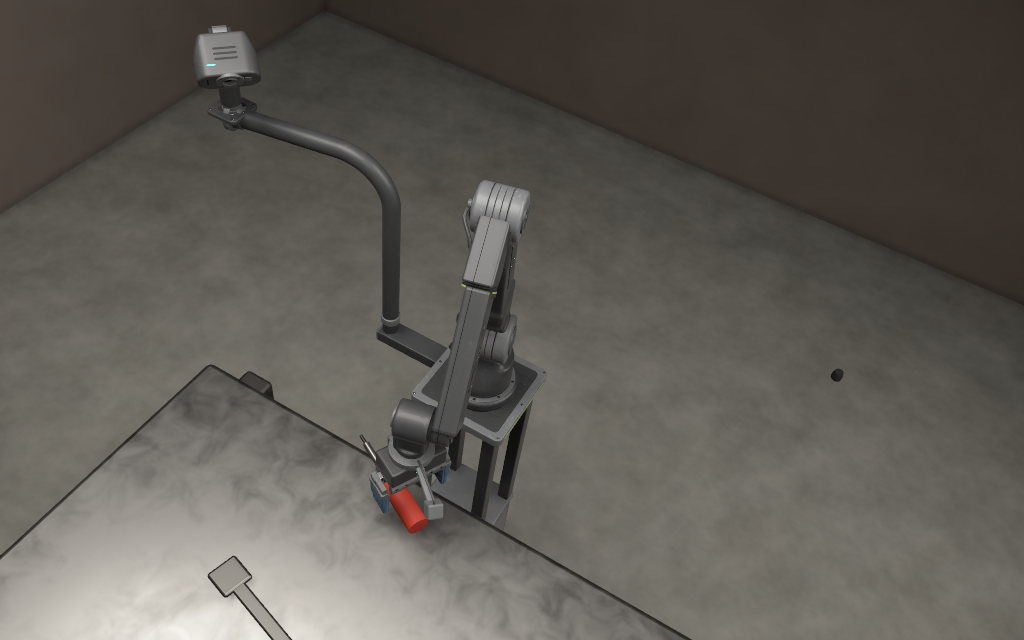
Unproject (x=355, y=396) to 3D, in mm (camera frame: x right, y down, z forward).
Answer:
(-485, 237, 2596)

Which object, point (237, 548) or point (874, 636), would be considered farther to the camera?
point (874, 636)

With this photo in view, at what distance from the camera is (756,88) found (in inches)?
126.13

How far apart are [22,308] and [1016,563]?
123.88 inches

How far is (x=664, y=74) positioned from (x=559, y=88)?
0.500 meters

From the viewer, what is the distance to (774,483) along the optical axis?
8.402 feet

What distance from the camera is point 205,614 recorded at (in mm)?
1243

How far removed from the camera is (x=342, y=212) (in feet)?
10.273

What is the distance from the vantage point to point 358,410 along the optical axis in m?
2.564

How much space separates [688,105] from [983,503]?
71.02 inches

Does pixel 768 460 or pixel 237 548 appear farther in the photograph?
pixel 768 460

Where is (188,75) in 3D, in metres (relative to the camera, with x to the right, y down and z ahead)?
(-1.325, -1.002, 3.435)

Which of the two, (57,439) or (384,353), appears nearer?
(57,439)

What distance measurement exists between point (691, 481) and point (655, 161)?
1.548 metres

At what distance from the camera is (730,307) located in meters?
3.035

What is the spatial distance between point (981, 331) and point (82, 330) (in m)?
3.124

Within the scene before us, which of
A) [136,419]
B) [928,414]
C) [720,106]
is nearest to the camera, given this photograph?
[136,419]

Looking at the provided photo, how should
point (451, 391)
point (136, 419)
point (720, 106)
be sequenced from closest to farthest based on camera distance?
1. point (451, 391)
2. point (136, 419)
3. point (720, 106)

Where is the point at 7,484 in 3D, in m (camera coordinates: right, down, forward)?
(-1.371, 0.447, 2.279)

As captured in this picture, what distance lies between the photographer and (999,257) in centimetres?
314.9

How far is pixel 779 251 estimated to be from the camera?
128.60 inches

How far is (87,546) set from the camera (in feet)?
4.233

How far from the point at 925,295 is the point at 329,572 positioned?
2.695 m
